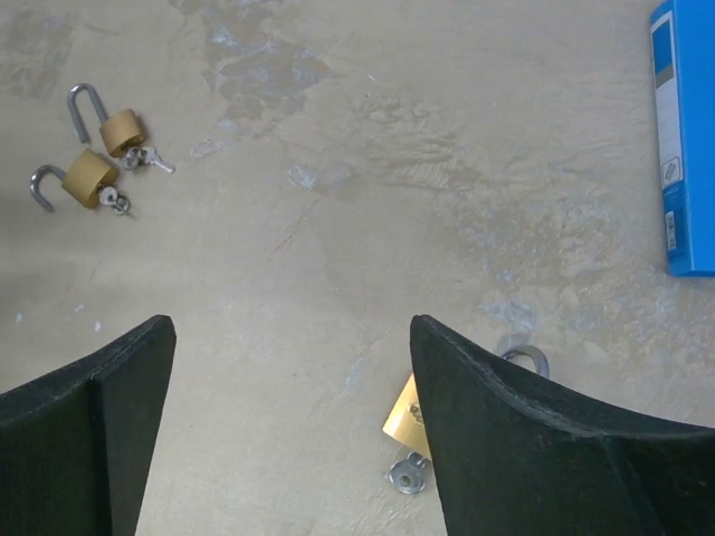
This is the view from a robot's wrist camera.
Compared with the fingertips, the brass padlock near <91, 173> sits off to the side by 15.1 centimetres left.
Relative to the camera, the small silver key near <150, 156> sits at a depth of 36.4 centimetres.
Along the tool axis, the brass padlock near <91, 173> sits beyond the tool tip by 20.3 centimetres.
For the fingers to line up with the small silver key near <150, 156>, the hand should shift 10.8 centimetres left.
